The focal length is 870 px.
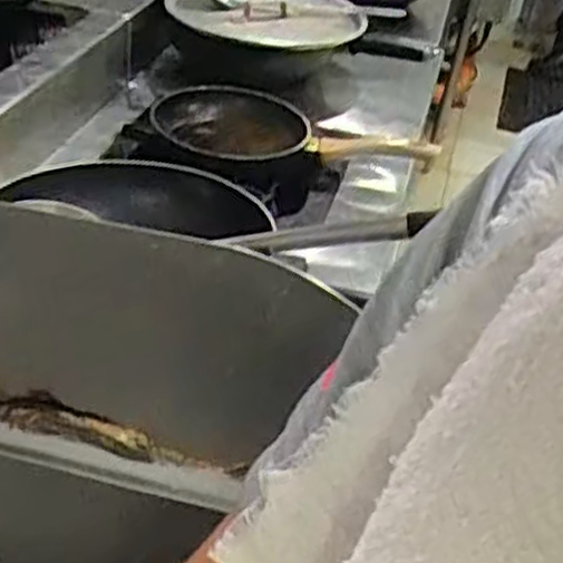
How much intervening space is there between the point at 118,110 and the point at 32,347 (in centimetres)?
65.0

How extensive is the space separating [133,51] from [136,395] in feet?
2.391

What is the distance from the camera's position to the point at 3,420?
649 mm

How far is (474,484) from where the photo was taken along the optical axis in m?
0.187

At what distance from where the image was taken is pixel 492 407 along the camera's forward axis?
188mm

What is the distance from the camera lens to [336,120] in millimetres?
1294

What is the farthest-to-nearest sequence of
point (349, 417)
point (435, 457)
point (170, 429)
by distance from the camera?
1. point (170, 429)
2. point (349, 417)
3. point (435, 457)

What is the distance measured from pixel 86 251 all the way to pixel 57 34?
2.053 ft

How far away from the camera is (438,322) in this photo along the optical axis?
25.3 cm

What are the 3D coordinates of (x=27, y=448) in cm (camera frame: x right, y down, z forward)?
(-19.1, 12.5, 64.6)

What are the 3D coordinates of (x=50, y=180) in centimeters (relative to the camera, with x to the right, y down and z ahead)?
(-22.8, -10.0, 85.7)

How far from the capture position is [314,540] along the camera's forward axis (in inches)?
10.93

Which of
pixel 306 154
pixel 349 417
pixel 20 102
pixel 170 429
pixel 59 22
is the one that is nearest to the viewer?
pixel 349 417

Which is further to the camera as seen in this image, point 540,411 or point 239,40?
point 239,40

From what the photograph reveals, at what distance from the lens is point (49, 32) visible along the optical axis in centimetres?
118.2

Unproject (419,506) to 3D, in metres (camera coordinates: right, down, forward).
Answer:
(0.031, 0.051, 0.197)

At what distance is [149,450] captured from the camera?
24.87 inches

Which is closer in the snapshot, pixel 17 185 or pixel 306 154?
pixel 17 185

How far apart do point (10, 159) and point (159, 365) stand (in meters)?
0.483

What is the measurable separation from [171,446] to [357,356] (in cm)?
36.5

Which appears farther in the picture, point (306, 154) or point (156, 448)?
point (306, 154)

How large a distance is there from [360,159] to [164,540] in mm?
547

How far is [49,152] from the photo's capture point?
1.109 m
